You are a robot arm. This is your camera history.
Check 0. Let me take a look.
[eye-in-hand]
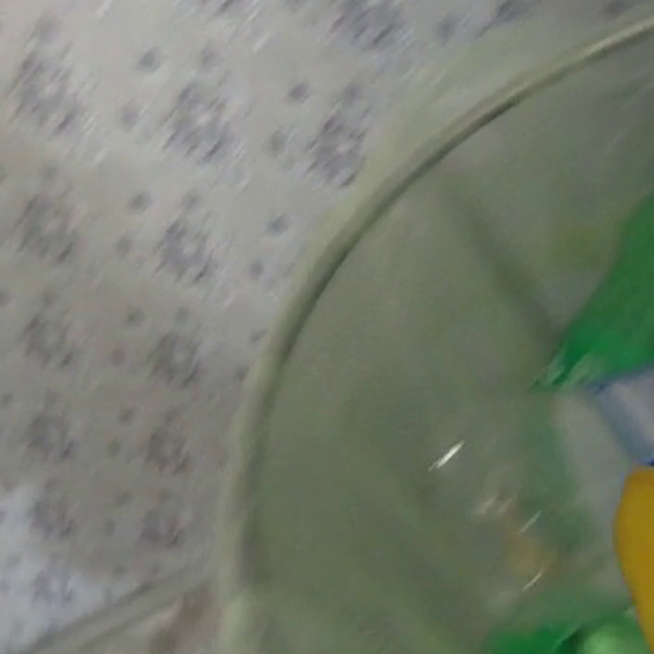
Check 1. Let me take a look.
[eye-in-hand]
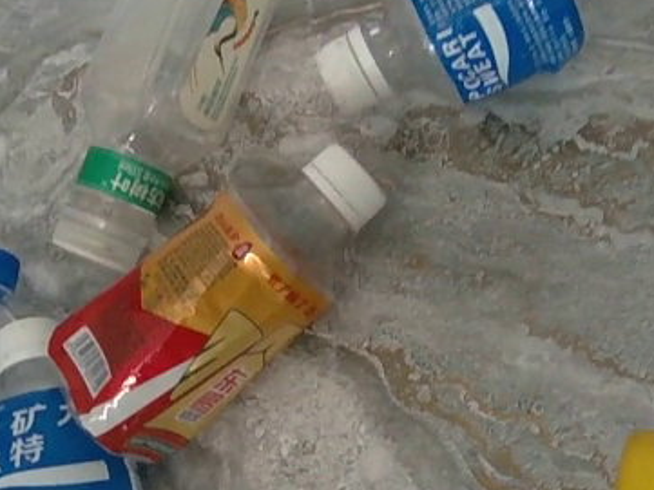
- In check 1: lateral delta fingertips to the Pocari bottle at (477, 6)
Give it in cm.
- 7.1 cm to the right
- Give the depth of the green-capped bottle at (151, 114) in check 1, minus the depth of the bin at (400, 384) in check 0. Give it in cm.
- 4.7 cm
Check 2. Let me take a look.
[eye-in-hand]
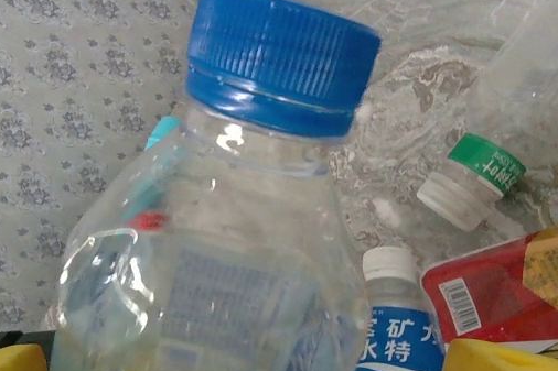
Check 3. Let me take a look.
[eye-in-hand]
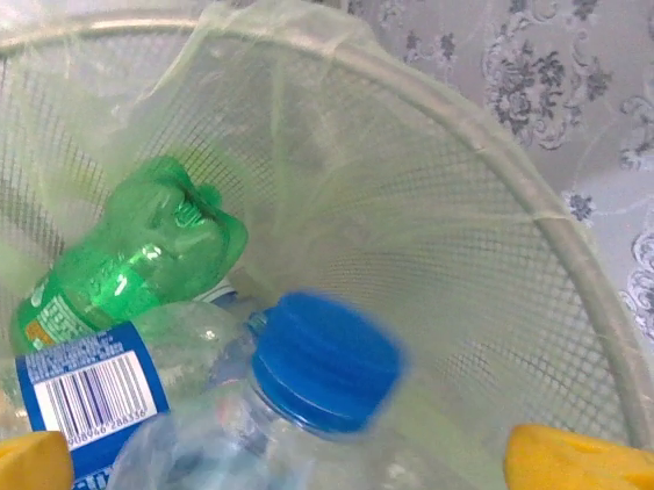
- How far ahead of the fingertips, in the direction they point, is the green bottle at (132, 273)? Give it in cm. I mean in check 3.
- 10.6 cm
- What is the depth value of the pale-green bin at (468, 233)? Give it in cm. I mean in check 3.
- 14.3 cm
